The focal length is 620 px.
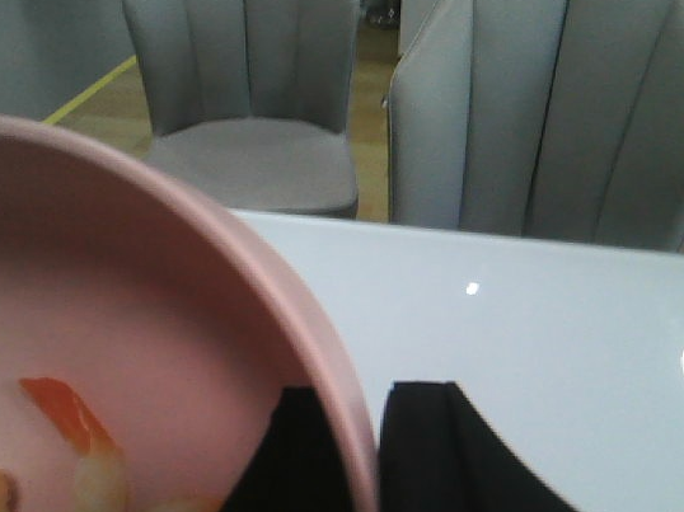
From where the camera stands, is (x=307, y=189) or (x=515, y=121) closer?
(x=515, y=121)

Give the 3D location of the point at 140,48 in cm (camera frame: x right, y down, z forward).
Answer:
(-43.1, -44.3, 136.3)

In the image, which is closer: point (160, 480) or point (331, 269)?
point (160, 480)

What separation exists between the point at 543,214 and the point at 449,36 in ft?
1.093

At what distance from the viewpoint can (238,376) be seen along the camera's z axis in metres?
0.145

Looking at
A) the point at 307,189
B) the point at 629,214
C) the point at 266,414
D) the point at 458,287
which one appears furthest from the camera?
the point at 307,189

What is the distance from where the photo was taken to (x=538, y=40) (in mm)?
963

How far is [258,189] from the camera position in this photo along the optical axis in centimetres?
129.2

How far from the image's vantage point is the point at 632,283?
55.7cm

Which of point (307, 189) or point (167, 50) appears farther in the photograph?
point (167, 50)

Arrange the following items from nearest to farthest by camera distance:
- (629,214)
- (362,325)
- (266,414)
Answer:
(266,414) → (362,325) → (629,214)

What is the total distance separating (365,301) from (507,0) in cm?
62.9

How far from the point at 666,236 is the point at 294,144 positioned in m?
0.827

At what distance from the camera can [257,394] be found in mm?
143

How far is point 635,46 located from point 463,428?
0.965 meters

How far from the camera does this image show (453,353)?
490 mm

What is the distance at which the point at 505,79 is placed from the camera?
0.983 m

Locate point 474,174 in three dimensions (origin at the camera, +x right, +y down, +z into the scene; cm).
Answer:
(22.3, -13.7, 104.9)

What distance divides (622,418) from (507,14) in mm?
703

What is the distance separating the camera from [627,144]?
94.2 centimetres

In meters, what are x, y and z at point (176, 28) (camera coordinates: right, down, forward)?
(-0.360, -0.494, 1.382)

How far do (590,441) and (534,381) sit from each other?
0.194 ft

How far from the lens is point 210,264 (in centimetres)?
13.4
